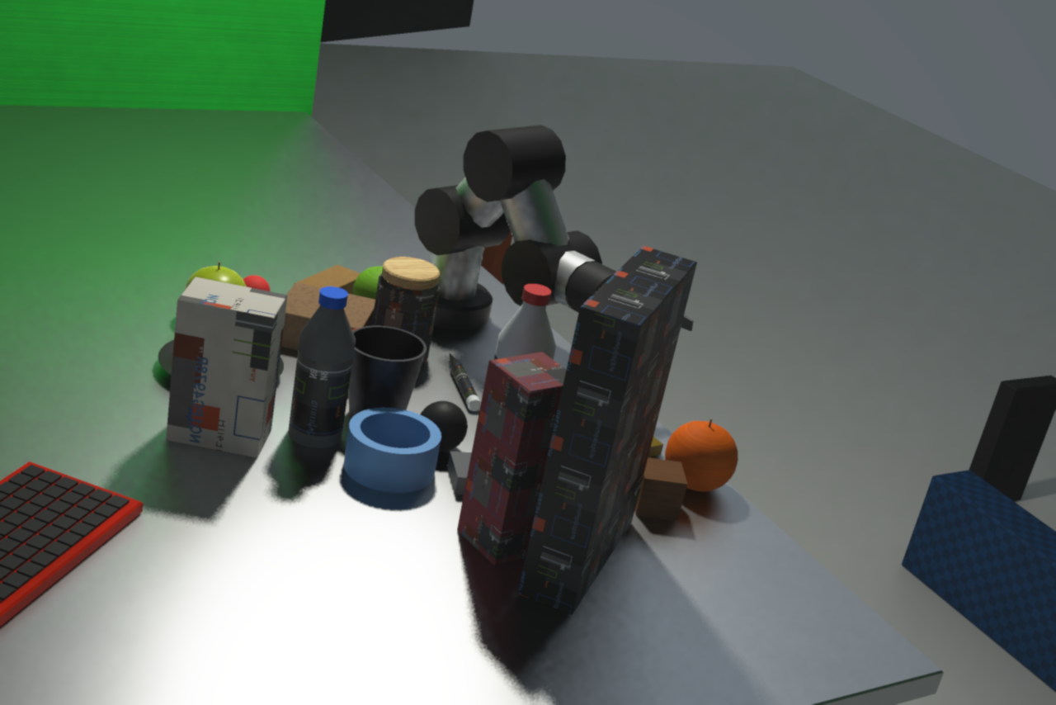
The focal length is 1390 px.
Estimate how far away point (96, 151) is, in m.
2.236
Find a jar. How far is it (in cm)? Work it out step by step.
Location: (407, 297)
Edge pixels: (375, 303), (435, 313)
Span in pixels = √((435 − 375)² + (313 − 303)²) = 61 px
Physical span ≈ 7.5 cm
Depth = focal length × physical span ÷ span in pixels = 1390 × 7.5 ÷ 61 = 170.9 cm
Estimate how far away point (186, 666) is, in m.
1.165
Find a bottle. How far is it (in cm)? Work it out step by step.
Location: (322, 373)
Edge pixels: (313, 446), (334, 287)
Span in pixels = √((334 − 313)² + (446 − 287)²) = 160 px
Physical span ≈ 18.0 cm
Depth = focal length × physical span ÷ span in pixels = 1390 × 18.0 ÷ 160 = 156.4 cm
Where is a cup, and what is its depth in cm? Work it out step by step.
Location: (384, 375)
Edge pixels: (351, 371), (416, 375)
Span in pixels = √((416 − 351)² + (375 − 371)²) = 65 px
Physical span ≈ 7.3 cm
Depth = focal length × physical span ÷ span in pixels = 1390 × 7.3 ÷ 65 = 156.1 cm
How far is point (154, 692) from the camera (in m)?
1.130
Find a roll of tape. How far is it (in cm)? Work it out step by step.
Location: (392, 461)
Edge pixels: (347, 442), (436, 457)
Span in pixels = √((436 − 347)² + (457 − 442)²) = 90 px
Physical span ≈ 9.6 cm
Depth = focal length × physical span ÷ span in pixels = 1390 × 9.6 ÷ 90 = 148.3 cm
